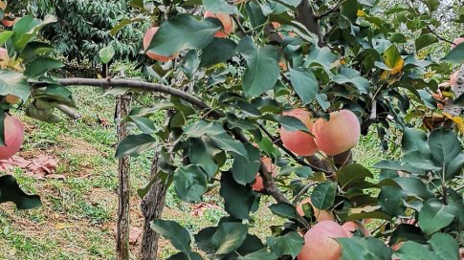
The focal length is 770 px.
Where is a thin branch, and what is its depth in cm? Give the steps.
Location: (143, 88)
Opposite edges: (59, 79), (214, 110)
Size in the image = √((214 − 59)² + (110 − 79)²) = 158 px
True size ≈ 25.9 cm
Distance from the camera = focal length × true size / size in the image = 770 × 25.9 / 158 = 126.2 cm
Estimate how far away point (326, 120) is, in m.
1.491
